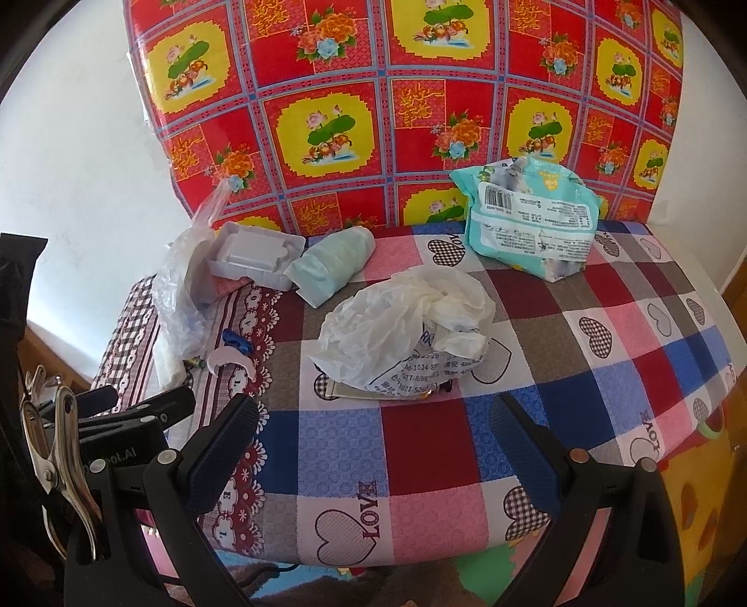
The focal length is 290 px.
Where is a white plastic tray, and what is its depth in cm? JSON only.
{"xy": [254, 254], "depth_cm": 32.0}
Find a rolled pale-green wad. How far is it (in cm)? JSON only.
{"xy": [334, 266], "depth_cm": 32.3}
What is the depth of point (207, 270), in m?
0.31
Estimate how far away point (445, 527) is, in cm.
16.7
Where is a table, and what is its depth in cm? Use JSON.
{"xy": [420, 439], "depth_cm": 21.8}
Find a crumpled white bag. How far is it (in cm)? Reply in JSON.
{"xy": [406, 321], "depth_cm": 22.7}
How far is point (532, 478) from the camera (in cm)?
6.8
